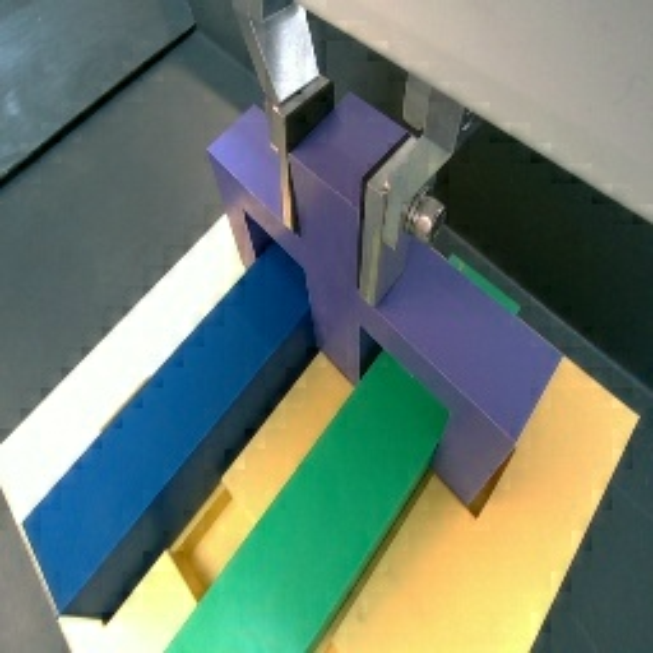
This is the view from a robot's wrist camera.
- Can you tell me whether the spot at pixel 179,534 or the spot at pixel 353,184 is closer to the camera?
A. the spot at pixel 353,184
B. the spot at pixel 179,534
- A. the spot at pixel 353,184
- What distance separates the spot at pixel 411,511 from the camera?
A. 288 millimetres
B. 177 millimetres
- B. 177 millimetres
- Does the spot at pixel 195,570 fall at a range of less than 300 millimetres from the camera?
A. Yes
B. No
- A. Yes
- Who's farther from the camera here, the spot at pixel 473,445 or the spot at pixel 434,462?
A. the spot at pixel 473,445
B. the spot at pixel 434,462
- B. the spot at pixel 434,462
